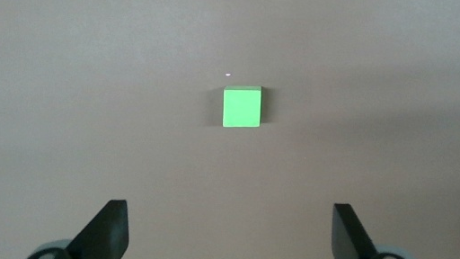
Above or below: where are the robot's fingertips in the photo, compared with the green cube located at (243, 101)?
The robot's fingertips appear below the green cube located at (243, 101) in the photo.
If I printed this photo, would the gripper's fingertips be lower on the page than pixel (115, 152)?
Yes.
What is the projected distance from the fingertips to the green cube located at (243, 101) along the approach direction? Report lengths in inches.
15.7in ahead.
